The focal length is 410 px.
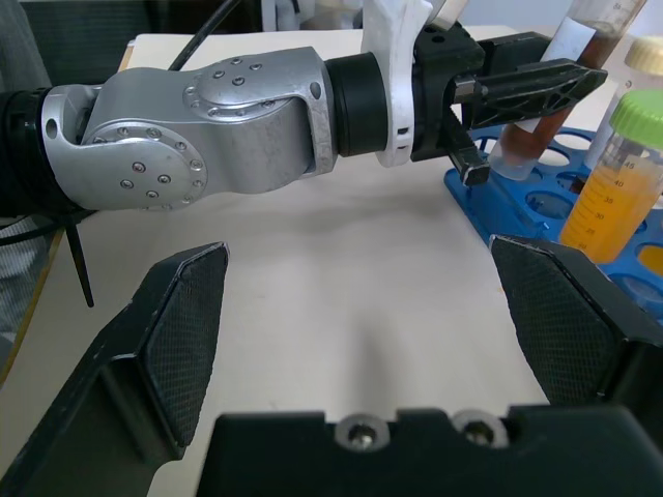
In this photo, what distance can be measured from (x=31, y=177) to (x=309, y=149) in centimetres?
11.7

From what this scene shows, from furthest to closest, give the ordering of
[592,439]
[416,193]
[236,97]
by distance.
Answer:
[416,193], [236,97], [592,439]

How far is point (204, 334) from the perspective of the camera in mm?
84

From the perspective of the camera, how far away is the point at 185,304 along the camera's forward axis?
7.5 centimetres

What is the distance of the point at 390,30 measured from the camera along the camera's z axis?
0.157m

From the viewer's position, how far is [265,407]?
0.567 feet

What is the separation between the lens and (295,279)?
0.226 metres

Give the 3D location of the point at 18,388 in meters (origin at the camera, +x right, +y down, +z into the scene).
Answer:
(-0.135, 0.062, 0.177)

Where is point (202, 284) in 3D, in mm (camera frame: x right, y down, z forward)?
(-26, 7, 85)

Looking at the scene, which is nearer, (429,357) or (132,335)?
(132,335)

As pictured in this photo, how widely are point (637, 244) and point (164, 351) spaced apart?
9.17 inches

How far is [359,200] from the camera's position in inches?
11.19

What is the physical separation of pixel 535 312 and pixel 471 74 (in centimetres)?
12.8

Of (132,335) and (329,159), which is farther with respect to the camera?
(329,159)

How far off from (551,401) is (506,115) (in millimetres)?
147

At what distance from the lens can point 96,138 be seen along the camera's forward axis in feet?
0.520

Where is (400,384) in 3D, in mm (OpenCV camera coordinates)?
(33, 61, 183)

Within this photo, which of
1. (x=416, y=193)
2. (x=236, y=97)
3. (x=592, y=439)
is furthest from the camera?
(x=416, y=193)

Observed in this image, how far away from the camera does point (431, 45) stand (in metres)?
0.170

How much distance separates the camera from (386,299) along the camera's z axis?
218mm

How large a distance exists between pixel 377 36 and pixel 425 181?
0.153 metres

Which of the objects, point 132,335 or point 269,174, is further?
point 269,174
